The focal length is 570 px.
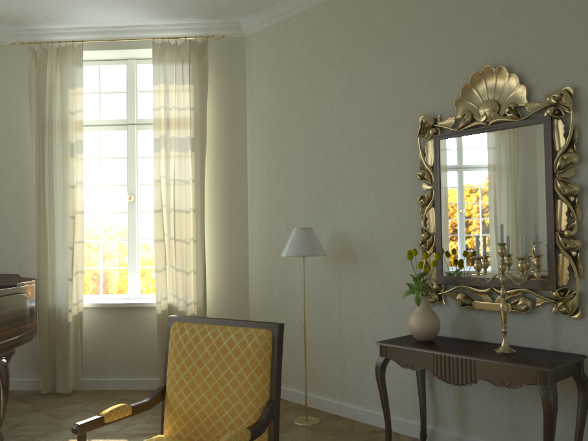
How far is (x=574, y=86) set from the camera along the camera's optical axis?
342 cm

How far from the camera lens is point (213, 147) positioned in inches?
224

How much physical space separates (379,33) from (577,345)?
264 centimetres

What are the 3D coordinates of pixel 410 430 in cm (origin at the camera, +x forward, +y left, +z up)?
(421, -85, -154)

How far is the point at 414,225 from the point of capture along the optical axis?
4.23 meters

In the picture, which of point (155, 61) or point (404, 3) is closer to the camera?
point (404, 3)

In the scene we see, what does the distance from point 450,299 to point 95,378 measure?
363 centimetres

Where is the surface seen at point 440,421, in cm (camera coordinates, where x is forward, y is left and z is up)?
(405, -103, -142)

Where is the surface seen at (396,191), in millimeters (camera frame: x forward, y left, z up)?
(4348, -776, 220)

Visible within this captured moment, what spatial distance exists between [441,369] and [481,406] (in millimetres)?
628

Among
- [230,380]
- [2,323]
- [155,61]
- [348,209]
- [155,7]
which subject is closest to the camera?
[230,380]

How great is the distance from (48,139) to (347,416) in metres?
3.82

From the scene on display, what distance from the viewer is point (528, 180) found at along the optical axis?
3.56 meters

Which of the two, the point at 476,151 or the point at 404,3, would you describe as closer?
the point at 476,151

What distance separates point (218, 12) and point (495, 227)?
3284 millimetres

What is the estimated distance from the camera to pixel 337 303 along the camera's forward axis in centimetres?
478

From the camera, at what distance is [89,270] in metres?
6.01

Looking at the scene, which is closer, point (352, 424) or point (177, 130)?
point (352, 424)

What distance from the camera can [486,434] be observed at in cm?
380

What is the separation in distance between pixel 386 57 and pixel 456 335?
84.2 inches

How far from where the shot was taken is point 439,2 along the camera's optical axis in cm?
410

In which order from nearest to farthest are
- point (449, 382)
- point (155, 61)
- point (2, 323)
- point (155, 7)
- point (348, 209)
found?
point (449, 382), point (2, 323), point (348, 209), point (155, 7), point (155, 61)

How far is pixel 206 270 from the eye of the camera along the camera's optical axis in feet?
18.5
